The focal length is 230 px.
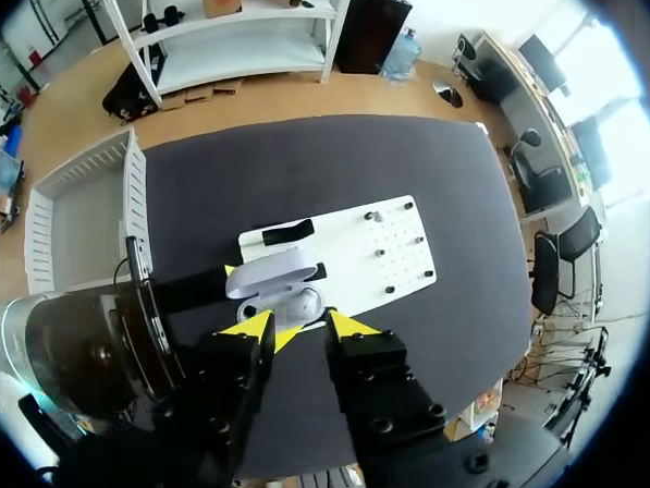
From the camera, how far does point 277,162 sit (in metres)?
0.348

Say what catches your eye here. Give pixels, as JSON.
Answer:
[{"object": "box", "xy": [41, 233]}]

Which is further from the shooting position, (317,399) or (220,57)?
(220,57)

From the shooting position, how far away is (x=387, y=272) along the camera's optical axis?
0.350 meters

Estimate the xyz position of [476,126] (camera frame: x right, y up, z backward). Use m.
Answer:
(0.436, 0.319, -0.484)

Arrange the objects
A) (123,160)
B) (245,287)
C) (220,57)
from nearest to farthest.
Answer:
(245,287)
(123,160)
(220,57)

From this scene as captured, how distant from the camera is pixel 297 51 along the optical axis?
1117mm

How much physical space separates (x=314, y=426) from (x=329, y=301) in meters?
0.226

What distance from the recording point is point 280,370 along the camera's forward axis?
30.1 centimetres

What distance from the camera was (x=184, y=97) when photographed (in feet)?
3.401

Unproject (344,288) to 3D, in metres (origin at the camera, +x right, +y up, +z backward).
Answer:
(0.029, -0.065, -0.333)

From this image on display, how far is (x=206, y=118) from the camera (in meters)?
1.090

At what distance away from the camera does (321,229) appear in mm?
340

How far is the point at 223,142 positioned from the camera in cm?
33.6

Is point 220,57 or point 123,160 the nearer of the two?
point 123,160

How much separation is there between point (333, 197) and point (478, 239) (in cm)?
32.5

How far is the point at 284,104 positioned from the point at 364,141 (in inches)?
43.09

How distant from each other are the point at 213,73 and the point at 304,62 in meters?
0.568
